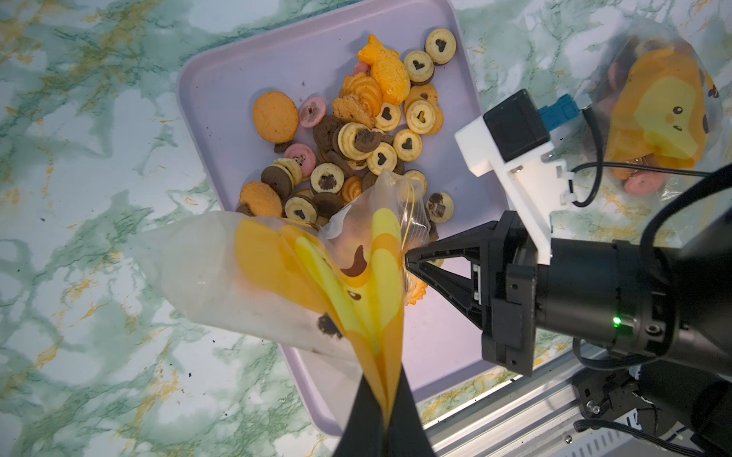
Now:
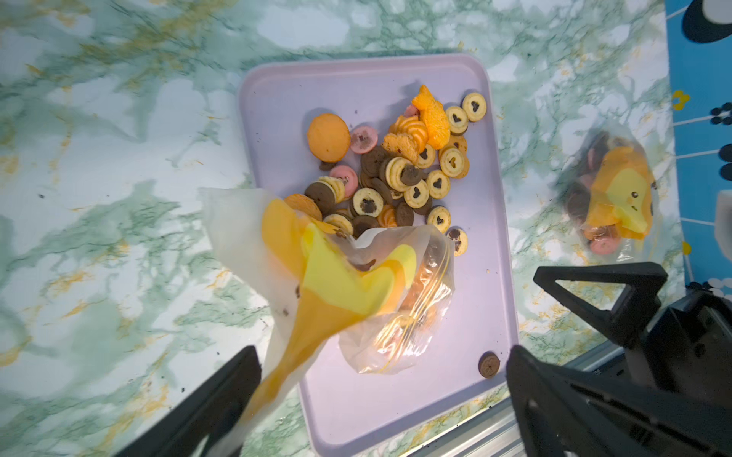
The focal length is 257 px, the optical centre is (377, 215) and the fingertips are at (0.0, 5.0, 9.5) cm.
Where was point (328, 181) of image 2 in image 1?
[281, 163]
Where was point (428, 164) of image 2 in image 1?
[393, 125]
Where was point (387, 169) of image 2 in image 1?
[338, 138]
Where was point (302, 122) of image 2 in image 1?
[248, 107]
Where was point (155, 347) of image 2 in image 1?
[159, 339]
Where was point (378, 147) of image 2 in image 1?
[329, 117]
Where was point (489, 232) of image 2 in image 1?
[481, 190]
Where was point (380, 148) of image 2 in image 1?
[331, 117]
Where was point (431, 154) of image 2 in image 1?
[396, 112]
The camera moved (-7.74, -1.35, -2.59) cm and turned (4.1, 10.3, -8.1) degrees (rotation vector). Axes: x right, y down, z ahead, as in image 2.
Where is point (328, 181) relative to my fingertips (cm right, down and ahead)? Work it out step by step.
In image 1: (281, 163)
Lens distortion: small
With the camera's turn undone = (281, 163) rotated by (-4.1, -10.3, 8.1) degrees = (234, 161)
Shift in x = 234 - 328 = -94 px
Pixels from centre = 234 - 377 = -143 px
Depth = (focal length * move right - pixels from centre * move ahead) / shift = (257 * (-7.74) - (-143) * (-2.59)) / (-94) = (-1989.18 - 370.37) / (-94) = -2359.55 / (-94) = 25.1 cm
Right of the camera ~ -4.8 cm
Down from the camera ~ -3.1 cm
Offset = (right, down, depth) - fingertips = (-4.8, -3.1, 25.1) - (0.0, 5.0, 9.5) = (-4.8, -8.1, 15.6) cm
Between the fingers? no
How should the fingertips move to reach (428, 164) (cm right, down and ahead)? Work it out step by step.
In image 1: (393, 125)
Lens distortion: small
With the camera's turn undone = (393, 125) rotated by (-4.1, -10.3, 8.1) degrees = (358, 145)
Shift in x = 358 - 428 = -70 px
Pixels from centre = 358 - 377 = -19 px
Depth = (focal length * move right - pixels from centre * move ahead) / shift = (257 * (-7.74) - (-19) * (-2.59)) / (-70) = (-1989.18 - 49.21) / (-70) = -2038.39 / (-70) = 29.1 cm
Right of the camera ~ 5.7 cm
Down from the camera ~ -5.3 cm
Offset = (right, down, depth) - fingertips = (5.7, -5.3, 29.1) - (0.0, 5.0, 9.5) = (5.7, -10.3, 19.6) cm
Between the fingers? no
